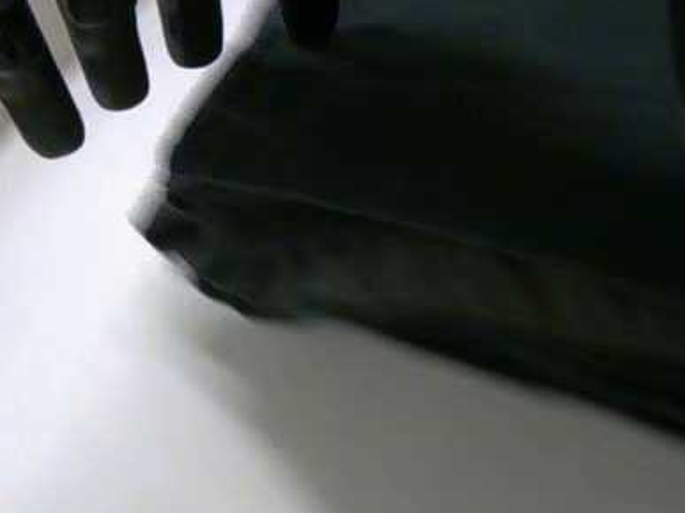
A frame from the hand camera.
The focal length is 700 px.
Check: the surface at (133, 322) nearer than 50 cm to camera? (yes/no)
Yes

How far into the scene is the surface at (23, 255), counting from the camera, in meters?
0.355 m

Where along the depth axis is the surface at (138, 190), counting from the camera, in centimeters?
32.4 cm

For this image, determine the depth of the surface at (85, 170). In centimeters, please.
38.9 cm

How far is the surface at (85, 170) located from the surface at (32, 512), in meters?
0.228 m

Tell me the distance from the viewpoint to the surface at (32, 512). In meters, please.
0.205 m

